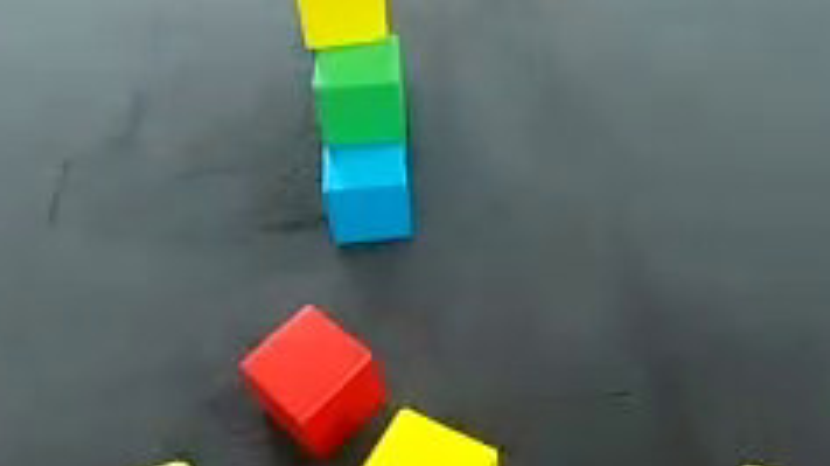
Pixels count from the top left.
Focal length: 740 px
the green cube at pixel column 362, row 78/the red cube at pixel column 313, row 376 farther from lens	The green cube.
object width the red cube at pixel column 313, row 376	1.6 in.
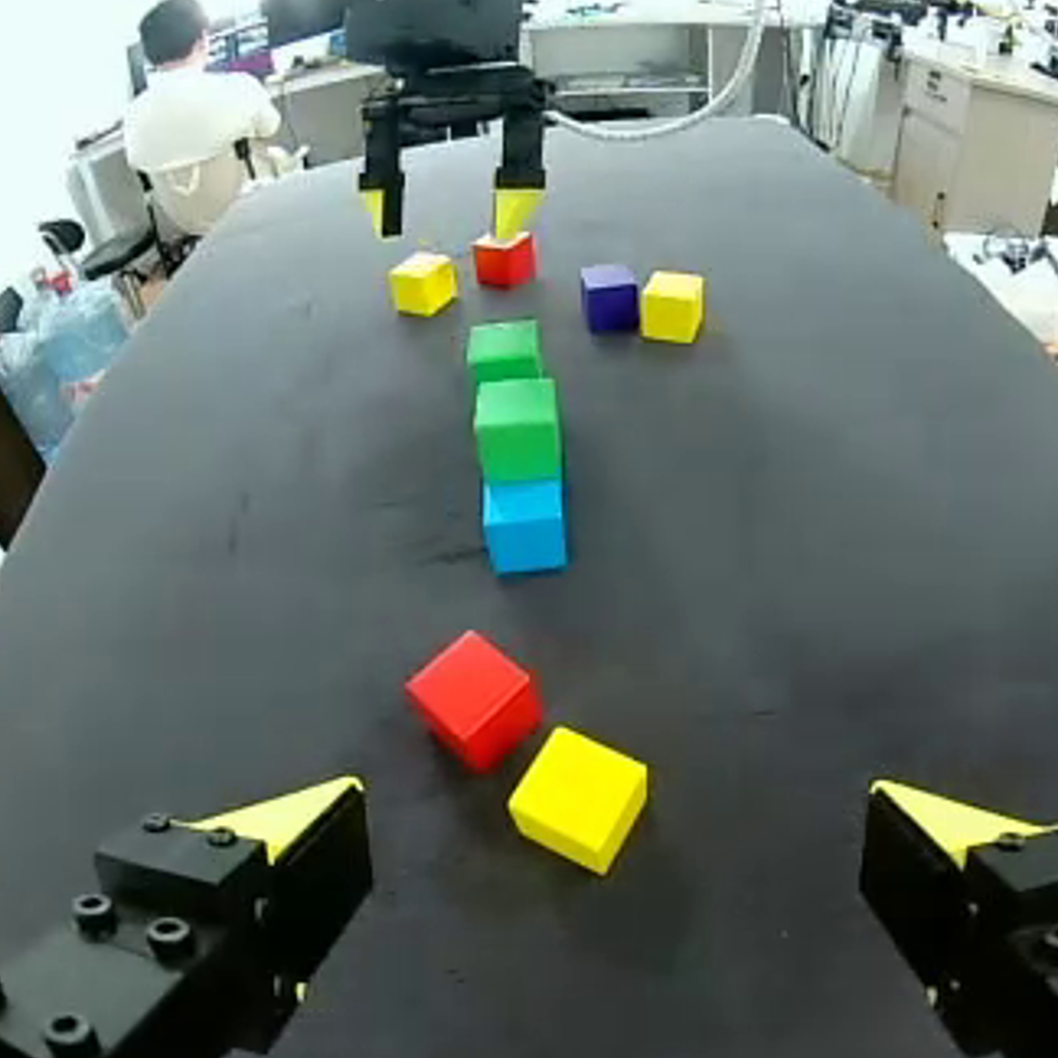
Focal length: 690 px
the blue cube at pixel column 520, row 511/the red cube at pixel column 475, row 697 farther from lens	The blue cube.
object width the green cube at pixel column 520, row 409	1.2 in.
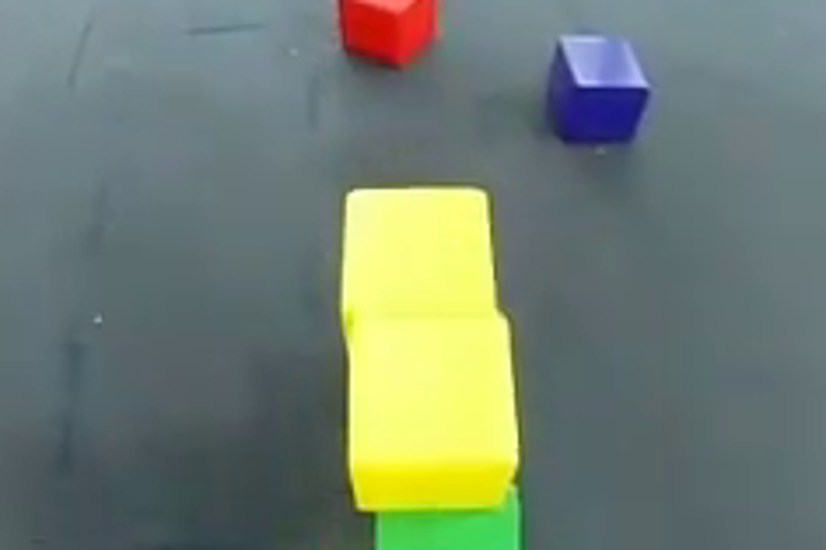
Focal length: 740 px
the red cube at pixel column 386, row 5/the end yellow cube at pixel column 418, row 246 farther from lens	The red cube.
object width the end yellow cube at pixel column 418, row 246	1.2 in.
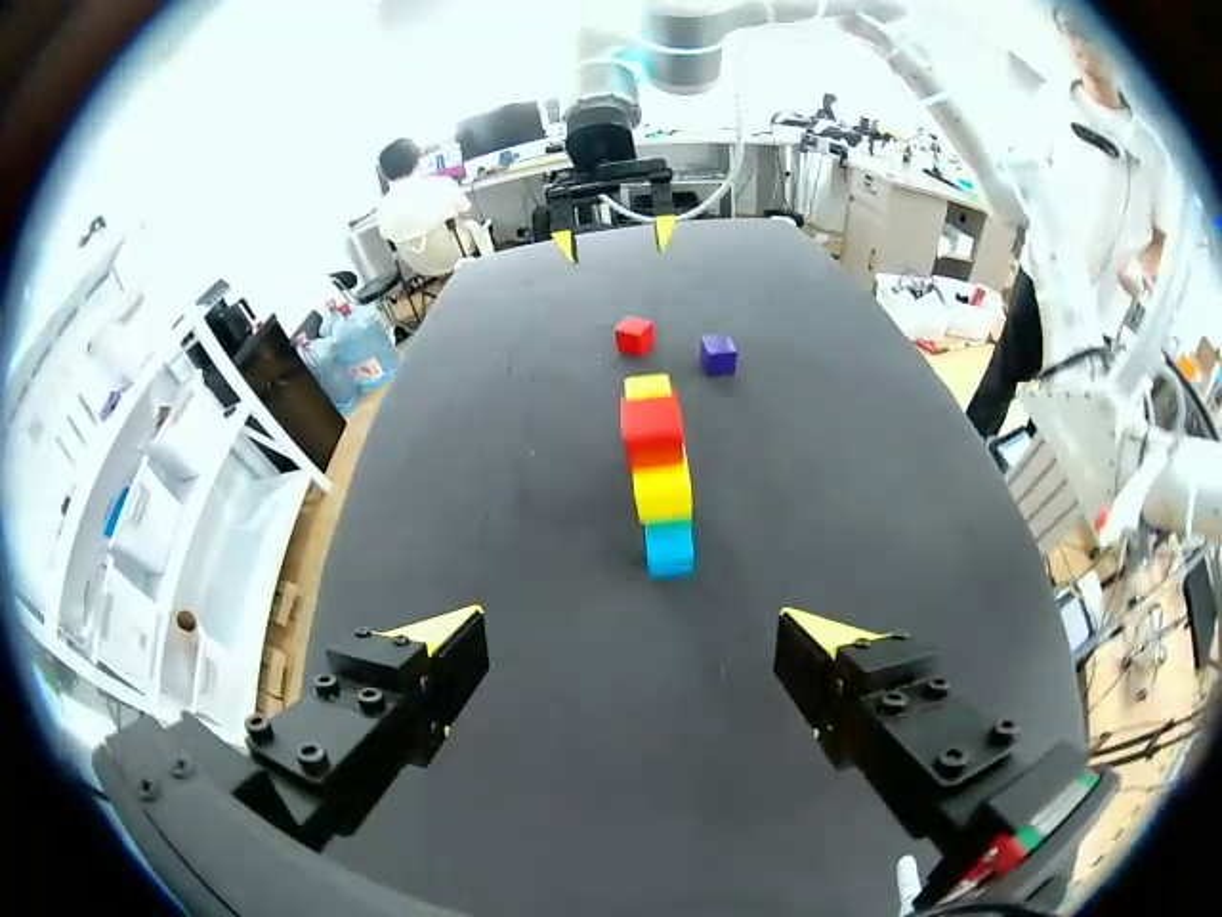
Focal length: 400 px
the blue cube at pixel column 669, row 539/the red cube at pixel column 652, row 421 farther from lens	The blue cube.
